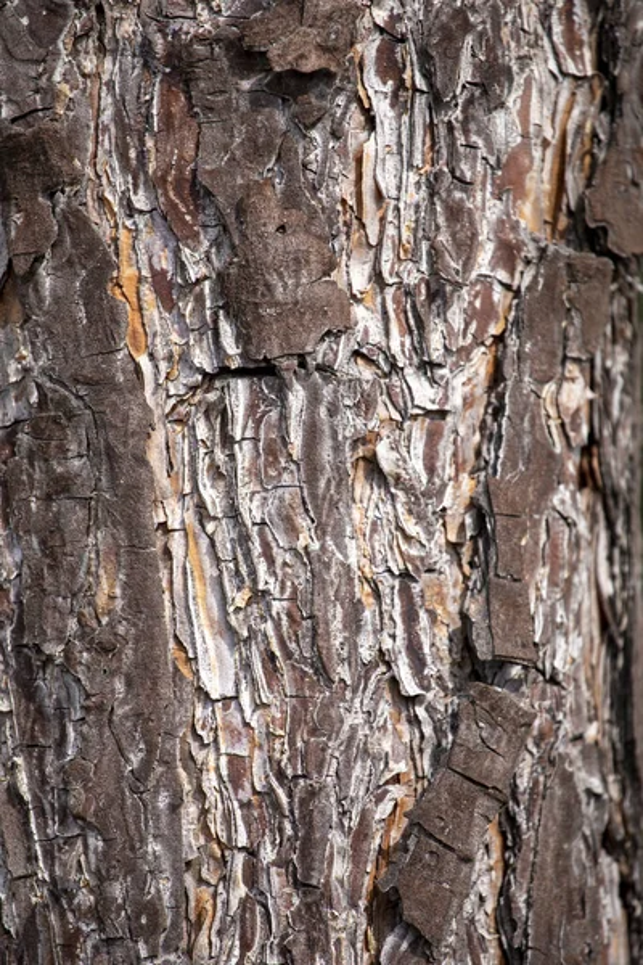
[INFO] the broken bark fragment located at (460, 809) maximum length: 9.0cm
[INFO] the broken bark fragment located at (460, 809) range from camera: 57.7cm
